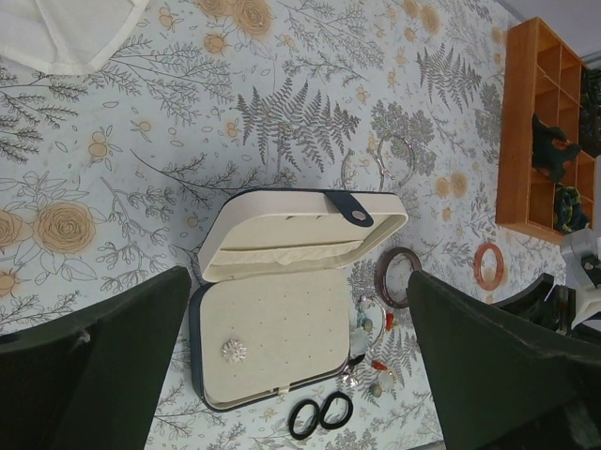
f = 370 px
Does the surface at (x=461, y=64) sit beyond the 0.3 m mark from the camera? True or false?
True
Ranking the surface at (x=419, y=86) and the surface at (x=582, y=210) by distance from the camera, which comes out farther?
The surface at (x=582, y=210)
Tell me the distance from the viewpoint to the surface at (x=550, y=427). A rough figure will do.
Approx. 0.07 m
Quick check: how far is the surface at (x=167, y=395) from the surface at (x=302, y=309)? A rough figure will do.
Approx. 0.14 m
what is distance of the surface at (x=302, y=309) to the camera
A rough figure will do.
Approx. 0.35 m
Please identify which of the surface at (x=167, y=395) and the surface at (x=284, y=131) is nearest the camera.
The surface at (x=167, y=395)
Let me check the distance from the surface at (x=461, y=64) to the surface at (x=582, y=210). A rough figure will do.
Approx. 0.35 m
